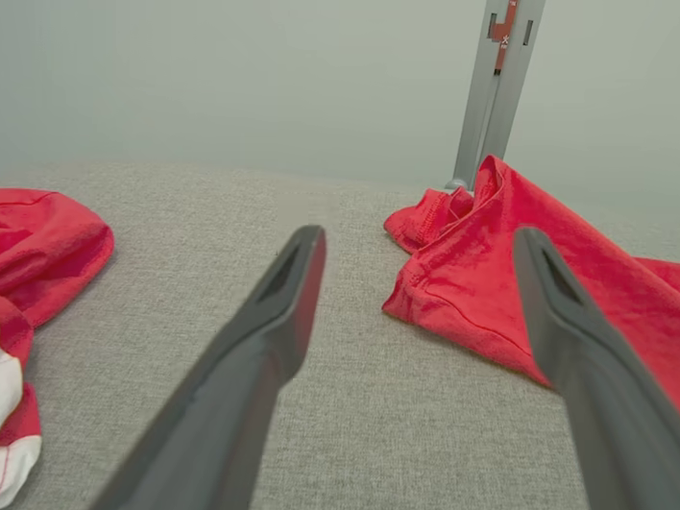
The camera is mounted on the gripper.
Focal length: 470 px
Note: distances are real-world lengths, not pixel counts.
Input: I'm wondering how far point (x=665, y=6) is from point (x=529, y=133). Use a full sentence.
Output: Point (x=665, y=6) lies at a distance from point (x=529, y=133) of about 25.3 centimeters.
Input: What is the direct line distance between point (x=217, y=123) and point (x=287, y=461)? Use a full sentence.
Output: The vector from point (x=217, y=123) to point (x=287, y=461) has a length of 61.9 centimeters.
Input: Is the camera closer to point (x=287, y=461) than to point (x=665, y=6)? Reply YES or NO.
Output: YES
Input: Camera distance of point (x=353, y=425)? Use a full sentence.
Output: The distance from the camera to point (x=353, y=425) is 22.3 centimeters.
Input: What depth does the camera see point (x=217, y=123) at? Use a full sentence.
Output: The camera depth at point (x=217, y=123) is 73.1 centimeters.
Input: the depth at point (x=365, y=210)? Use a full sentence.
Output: From where the picture was taken, point (x=365, y=210) is about 38.7 centimeters away.
